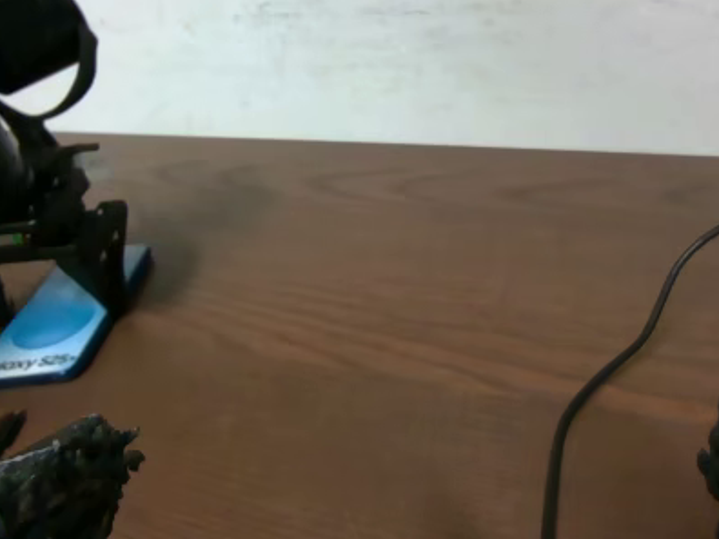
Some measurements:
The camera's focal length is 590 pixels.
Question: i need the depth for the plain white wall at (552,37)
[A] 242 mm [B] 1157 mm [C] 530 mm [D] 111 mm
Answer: [C]

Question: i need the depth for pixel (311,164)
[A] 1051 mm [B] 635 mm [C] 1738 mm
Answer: [B]

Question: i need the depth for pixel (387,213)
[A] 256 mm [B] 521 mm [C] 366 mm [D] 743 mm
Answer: [B]

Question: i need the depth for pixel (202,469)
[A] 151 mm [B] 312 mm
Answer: [B]

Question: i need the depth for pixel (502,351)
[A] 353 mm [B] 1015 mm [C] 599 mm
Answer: [A]

